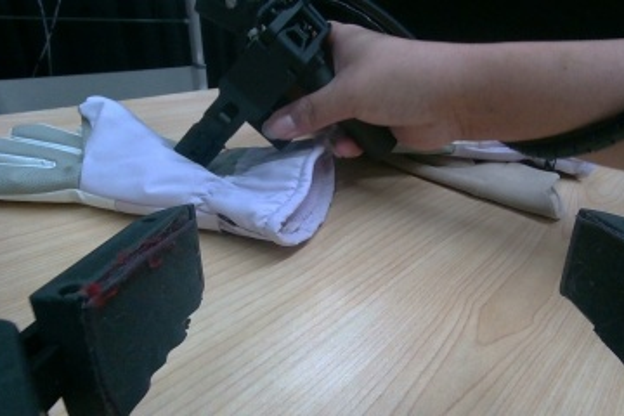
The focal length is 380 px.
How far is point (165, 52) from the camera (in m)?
1.09
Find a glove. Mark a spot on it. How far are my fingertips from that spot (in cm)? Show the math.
Where the fingertips would meet: pixel (378, 233), depth ≈ 11.4 cm
Glove: pixel (510, 184), depth ≈ 29.5 cm
Ahead = object depth − fingertip depth = 29.5 − 11.4 = 18.1 cm
Right of the fingertips ≈ 11.9 cm
Down from the fingertips ≈ -2.6 cm
Straight-line distance = √(ahead² + right² + down²) = √(18.1² + 11.9² + (-2.6)²) = 21.8 cm
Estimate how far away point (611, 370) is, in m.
0.16
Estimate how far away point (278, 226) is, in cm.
20.1
